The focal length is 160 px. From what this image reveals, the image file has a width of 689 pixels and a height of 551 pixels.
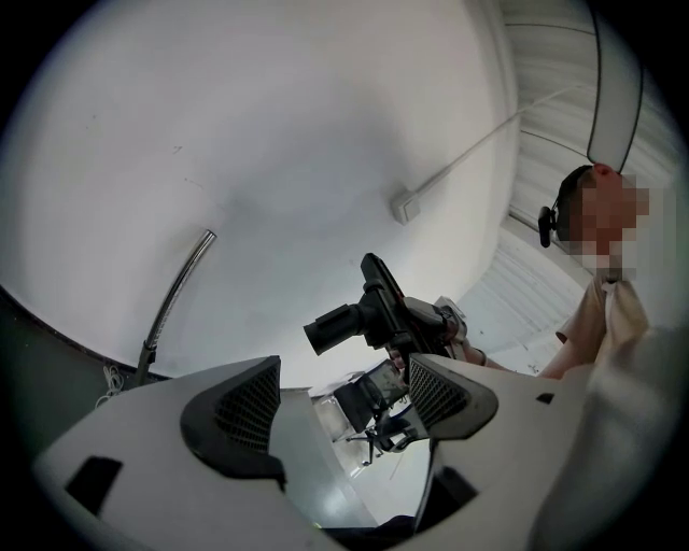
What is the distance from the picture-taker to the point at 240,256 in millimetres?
388

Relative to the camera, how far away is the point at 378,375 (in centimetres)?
163.9

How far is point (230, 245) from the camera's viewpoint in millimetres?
359

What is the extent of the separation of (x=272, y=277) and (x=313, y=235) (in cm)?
17.9

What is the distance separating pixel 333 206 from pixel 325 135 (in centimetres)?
18.1

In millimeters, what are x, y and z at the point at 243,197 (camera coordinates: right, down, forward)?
(-227, -178, 312)

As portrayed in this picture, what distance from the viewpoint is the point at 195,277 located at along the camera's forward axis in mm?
350

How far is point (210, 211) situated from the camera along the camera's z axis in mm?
291

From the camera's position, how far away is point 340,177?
0.386 meters

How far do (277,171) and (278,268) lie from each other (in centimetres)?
26.5

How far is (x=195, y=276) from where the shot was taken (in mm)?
348

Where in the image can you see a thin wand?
(173,290)

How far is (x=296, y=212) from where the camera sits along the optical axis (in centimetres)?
39.4

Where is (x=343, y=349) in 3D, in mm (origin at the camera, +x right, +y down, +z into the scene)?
(-3, 494, 1041)

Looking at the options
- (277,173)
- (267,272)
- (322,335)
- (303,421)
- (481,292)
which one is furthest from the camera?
(481,292)

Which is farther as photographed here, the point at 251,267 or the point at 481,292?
the point at 481,292

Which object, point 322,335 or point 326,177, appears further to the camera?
point 326,177

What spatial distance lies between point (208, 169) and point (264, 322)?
51.2 cm
